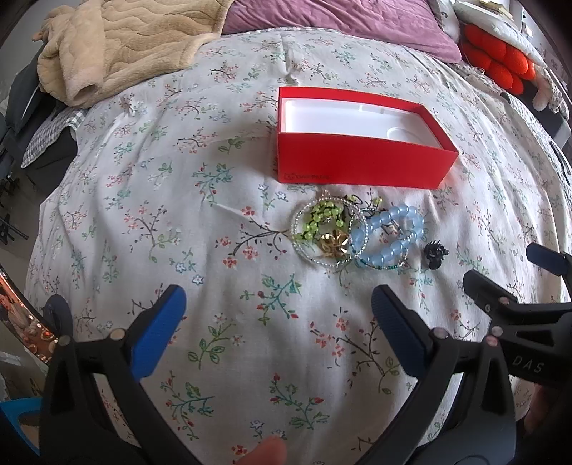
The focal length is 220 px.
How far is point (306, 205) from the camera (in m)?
0.195
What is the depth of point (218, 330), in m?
0.140
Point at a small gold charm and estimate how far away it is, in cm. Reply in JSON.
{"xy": [332, 243], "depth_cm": 17.5}
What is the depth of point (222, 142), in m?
0.232
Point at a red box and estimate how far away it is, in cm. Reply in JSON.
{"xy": [312, 152], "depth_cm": 17.3}
